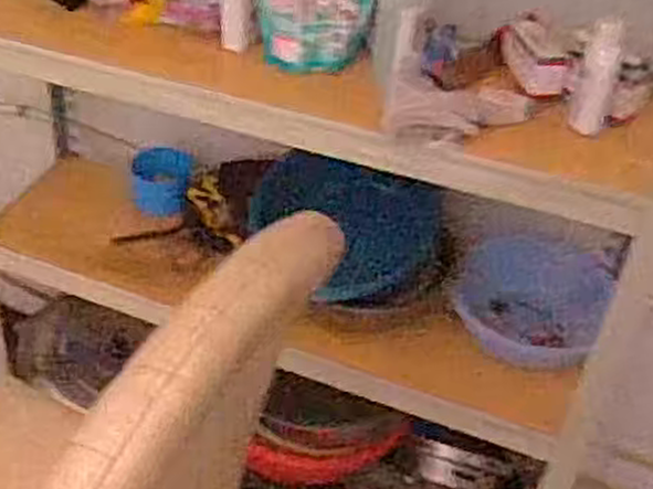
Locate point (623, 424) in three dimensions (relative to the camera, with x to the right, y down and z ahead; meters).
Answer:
(0.575, 0.351, 1.827)

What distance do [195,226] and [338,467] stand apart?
0.492 metres

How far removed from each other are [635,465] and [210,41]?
1.100 meters

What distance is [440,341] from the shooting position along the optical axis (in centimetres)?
133.4

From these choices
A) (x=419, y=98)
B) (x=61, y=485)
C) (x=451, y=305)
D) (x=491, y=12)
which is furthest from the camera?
(x=451, y=305)

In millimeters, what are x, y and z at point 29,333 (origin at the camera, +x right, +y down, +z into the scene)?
(-570, 172, 1654)

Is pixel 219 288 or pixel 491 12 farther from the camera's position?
pixel 491 12

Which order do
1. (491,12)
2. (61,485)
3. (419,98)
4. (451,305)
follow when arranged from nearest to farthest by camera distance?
(61,485)
(419,98)
(491,12)
(451,305)

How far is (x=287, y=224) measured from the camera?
2.693ft

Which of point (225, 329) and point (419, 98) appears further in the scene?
point (419, 98)

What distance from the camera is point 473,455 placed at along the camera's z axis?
58.67 inches

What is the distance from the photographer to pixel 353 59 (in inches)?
43.48

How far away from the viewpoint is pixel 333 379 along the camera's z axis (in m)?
1.366

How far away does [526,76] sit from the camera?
1088mm

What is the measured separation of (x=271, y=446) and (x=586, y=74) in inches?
32.78

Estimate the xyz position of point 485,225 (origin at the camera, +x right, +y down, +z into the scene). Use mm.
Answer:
(215, -27, 1246)

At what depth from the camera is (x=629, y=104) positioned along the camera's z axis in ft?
3.412

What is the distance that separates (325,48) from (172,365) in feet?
1.824

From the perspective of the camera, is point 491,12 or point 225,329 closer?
point 225,329

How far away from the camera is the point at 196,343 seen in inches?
27.40

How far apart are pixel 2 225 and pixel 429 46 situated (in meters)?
0.851

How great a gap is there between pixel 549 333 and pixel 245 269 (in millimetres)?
579

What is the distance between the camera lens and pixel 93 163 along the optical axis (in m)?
1.529
